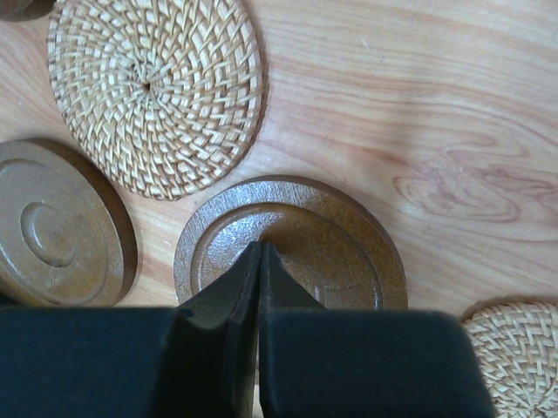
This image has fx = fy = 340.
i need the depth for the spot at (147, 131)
15.8 cm

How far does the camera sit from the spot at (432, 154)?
12.7 cm

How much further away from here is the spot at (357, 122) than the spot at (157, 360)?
10.1 cm

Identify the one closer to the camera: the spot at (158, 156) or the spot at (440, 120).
The spot at (440, 120)

